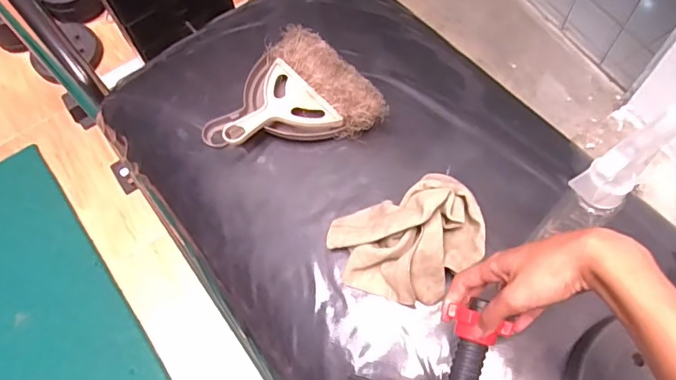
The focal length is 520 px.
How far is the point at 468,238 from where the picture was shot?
513 millimetres

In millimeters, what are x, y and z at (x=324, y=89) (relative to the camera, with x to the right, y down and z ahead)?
(-16, -119, 618)

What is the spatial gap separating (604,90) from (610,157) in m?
1.156

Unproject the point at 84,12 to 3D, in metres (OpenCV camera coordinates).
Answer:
(-0.745, -0.523, 1.535)

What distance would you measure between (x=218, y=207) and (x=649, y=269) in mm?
447

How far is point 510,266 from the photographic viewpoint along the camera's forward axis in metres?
0.370

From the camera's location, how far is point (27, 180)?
1.346 m

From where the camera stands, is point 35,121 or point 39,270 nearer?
point 39,270

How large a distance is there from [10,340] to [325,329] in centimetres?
101.7

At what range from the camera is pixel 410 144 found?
607 mm

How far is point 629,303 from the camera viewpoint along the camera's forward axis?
0.300 m

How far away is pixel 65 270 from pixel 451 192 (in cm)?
108.9

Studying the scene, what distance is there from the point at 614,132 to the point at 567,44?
272 mm

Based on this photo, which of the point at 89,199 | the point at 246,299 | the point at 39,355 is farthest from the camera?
the point at 89,199

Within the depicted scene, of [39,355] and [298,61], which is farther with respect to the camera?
[39,355]

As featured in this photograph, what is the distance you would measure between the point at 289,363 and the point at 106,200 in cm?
94.7

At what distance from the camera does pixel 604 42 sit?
1.336m

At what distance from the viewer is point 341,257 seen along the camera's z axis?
0.555 m

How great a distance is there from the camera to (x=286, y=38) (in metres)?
0.660

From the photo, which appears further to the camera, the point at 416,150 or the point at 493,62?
the point at 493,62

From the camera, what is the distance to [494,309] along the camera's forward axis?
1.205 feet

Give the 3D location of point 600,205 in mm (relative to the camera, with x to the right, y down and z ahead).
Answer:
(186, 11, 370)

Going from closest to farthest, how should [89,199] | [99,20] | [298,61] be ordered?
1. [298,61]
2. [89,199]
3. [99,20]
